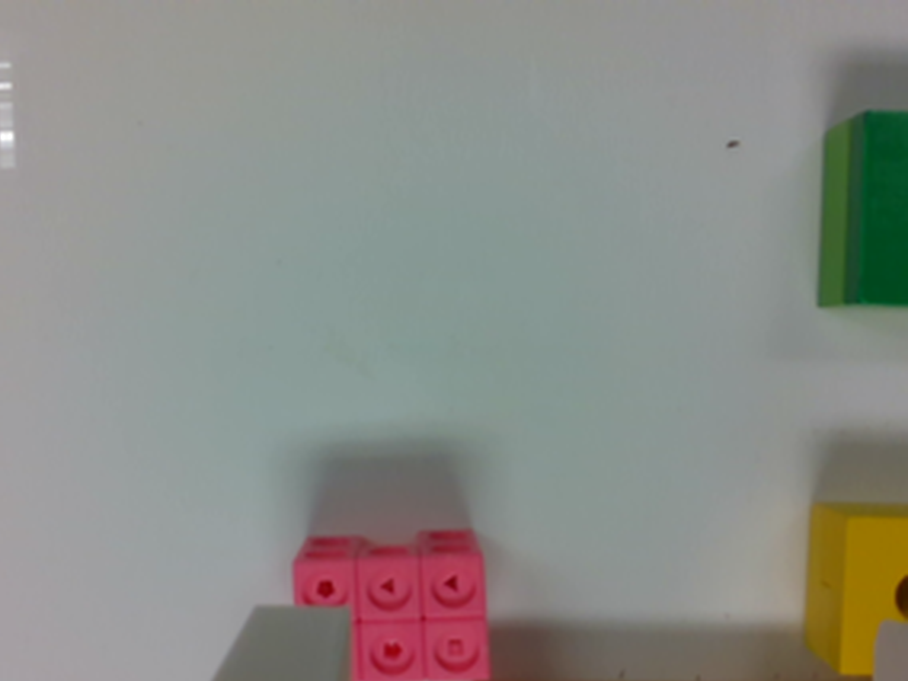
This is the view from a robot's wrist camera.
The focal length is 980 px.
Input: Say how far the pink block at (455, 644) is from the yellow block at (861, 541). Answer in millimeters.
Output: About 130 mm.
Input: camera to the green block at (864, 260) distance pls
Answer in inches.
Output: Around 11.9 in.
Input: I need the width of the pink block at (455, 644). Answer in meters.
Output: About 0.018 m, judging by the image.
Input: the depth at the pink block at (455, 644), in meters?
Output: Depth: 0.299 m.
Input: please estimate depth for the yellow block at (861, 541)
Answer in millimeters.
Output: About 307 mm.
